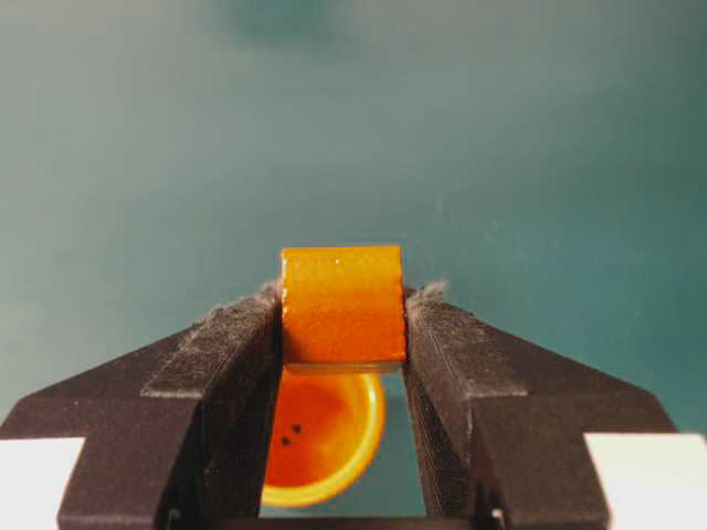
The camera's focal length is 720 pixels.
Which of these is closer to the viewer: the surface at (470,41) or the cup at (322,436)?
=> The cup at (322,436)
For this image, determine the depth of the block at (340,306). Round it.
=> About 6 inches
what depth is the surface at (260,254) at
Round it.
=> About 12 inches
